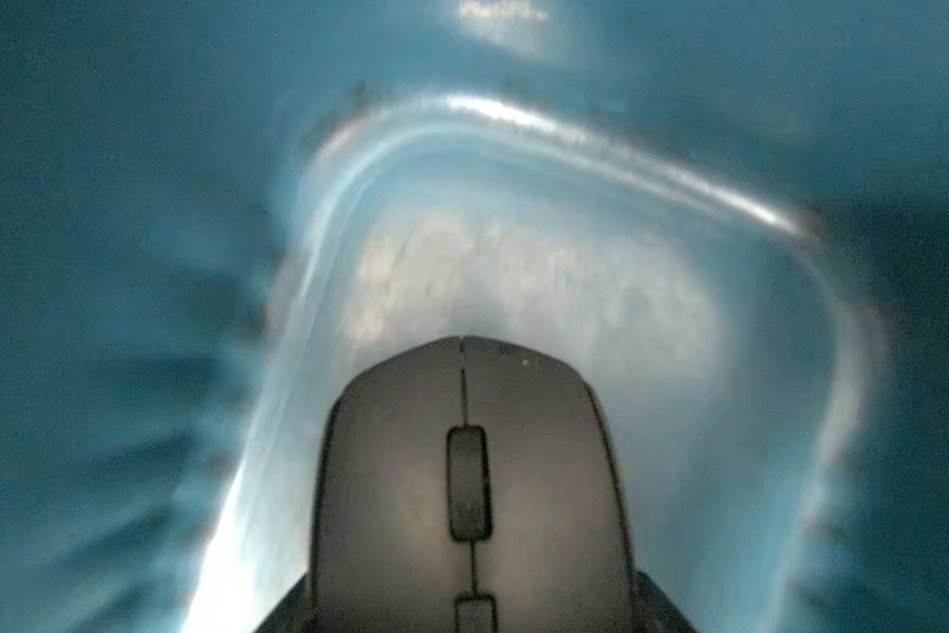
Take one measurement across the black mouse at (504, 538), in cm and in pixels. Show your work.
Real size ≈ 4.9 cm
Endpoints: (312, 538), (627, 538)
Apparent size = 627 - 312 = 315 px
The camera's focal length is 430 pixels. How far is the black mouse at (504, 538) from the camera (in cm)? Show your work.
Distance = focal length · real size / apparent size = 430 · 4.9 / 315 = 6.7 cm
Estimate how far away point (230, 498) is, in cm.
9.8
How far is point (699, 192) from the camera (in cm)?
10.0
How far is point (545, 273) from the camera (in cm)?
10.0
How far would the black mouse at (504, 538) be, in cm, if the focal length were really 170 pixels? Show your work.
Distance = focal length · real size / apparent size = 170 · 4.9 / 315 = 2.6 cm
